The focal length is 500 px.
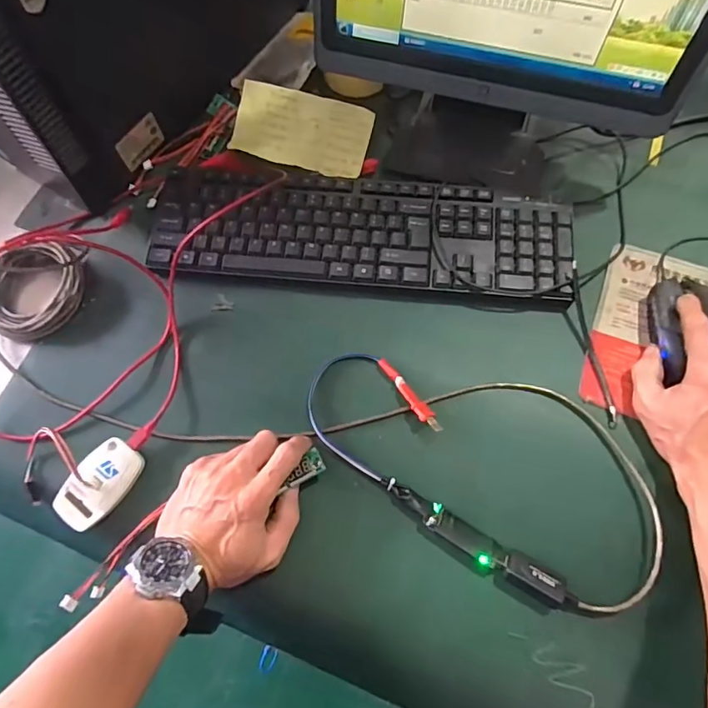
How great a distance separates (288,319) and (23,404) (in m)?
0.266

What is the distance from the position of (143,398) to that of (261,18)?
46.9 centimetres

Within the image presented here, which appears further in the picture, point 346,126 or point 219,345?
point 346,126

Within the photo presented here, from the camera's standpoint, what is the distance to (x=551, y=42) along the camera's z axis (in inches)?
17.03

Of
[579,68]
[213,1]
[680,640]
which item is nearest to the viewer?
[680,640]

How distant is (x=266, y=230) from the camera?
505mm

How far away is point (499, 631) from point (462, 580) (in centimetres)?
4.6

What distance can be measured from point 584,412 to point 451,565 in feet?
0.595

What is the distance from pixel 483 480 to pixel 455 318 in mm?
152

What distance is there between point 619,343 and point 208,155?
1.574ft

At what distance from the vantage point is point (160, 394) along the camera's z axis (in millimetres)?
477

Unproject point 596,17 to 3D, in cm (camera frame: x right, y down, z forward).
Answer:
(20.1, -27.9, 41.0)

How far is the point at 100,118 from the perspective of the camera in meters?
0.483

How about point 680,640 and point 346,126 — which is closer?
point 680,640

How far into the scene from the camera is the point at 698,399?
1.347 feet

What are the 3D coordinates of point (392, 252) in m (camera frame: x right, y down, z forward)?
(0.038, -0.101, 0.495)

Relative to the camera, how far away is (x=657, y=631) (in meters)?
0.397

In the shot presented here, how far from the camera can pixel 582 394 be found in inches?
18.29

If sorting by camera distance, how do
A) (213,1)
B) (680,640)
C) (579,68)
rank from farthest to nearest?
(213,1) → (579,68) → (680,640)

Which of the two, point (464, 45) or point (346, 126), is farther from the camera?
point (346, 126)

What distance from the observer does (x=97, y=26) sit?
429 mm

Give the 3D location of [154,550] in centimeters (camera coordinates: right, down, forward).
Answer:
(-15.0, 14.7, 37.5)

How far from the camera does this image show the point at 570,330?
480mm
